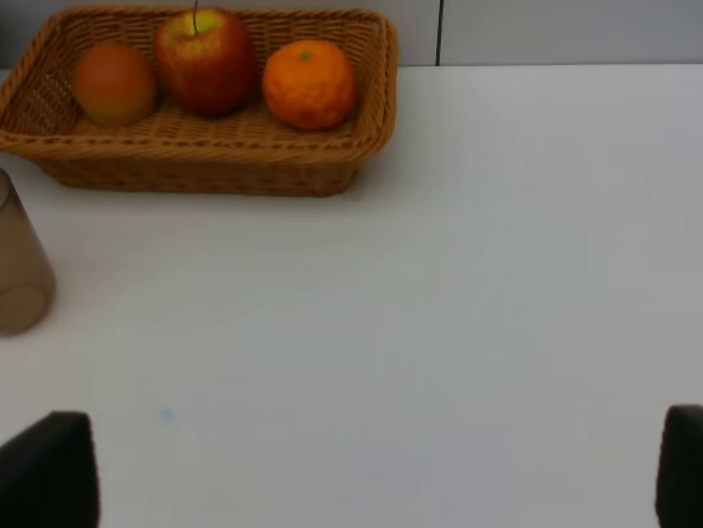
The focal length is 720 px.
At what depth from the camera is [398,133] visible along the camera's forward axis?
0.62m

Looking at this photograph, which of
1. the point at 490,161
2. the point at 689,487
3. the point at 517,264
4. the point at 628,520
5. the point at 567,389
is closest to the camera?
the point at 689,487

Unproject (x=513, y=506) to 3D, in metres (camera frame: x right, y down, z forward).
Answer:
(0.089, 0.133, 0.399)

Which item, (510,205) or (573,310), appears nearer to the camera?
(573,310)

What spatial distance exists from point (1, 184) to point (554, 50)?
1.599ft

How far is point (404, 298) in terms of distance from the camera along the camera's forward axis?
49.7cm

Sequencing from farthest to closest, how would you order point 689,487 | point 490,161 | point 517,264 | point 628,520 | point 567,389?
point 490,161
point 517,264
point 567,389
point 628,520
point 689,487

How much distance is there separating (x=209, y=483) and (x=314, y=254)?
0.18m

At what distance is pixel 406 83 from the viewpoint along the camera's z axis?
2.189ft

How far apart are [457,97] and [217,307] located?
0.998ft

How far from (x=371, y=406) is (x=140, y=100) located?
0.33 meters

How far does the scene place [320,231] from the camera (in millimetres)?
539

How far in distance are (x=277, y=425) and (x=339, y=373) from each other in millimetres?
51

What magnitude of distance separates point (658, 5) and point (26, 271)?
1.840 ft

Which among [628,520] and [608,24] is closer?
[628,520]

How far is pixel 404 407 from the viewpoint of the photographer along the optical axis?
0.44 meters

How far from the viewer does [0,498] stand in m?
0.09

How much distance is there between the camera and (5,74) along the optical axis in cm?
68.1

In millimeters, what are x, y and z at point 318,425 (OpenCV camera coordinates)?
(-20, 96, 432)

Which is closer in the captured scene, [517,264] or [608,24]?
[517,264]

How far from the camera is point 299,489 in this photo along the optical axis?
1.331ft

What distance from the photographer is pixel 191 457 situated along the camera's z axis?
41.9cm

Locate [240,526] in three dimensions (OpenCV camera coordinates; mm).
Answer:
(-60, 141, 392)
